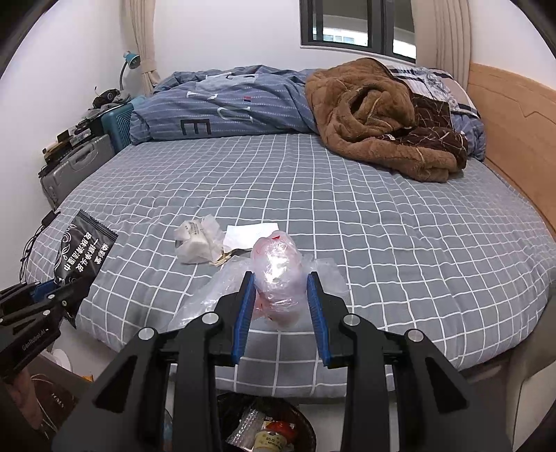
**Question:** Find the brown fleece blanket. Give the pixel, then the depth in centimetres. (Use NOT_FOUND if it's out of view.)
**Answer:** <382, 118>, 64.6 centimetres

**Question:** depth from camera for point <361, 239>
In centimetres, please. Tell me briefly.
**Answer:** Relative to the camera, point <361, 239> sits at a depth of 37.8 centimetres.

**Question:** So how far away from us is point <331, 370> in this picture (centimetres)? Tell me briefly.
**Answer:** In camera coordinates, point <331, 370> has a depth of 21.9 centimetres.

